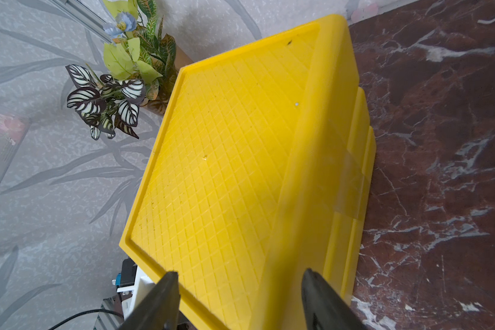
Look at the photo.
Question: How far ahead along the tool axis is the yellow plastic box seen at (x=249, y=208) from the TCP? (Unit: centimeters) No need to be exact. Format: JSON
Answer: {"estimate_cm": 4}

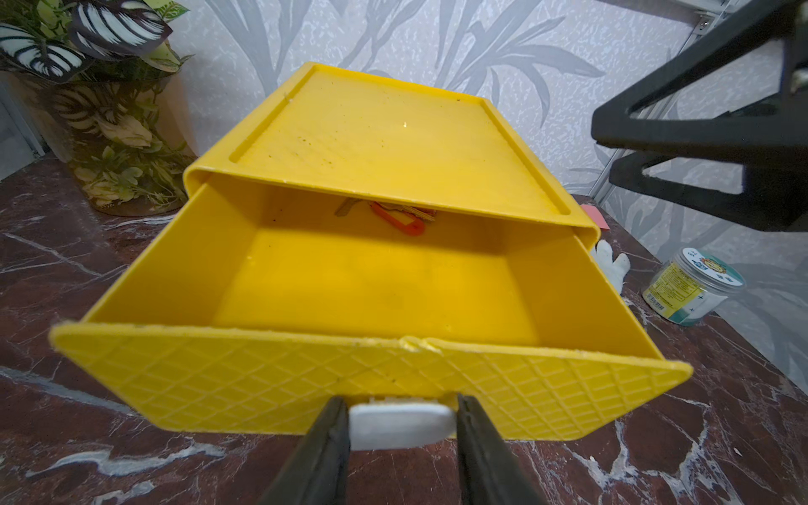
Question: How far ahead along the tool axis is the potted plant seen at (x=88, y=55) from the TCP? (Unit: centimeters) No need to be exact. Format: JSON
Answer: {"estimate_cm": 24}

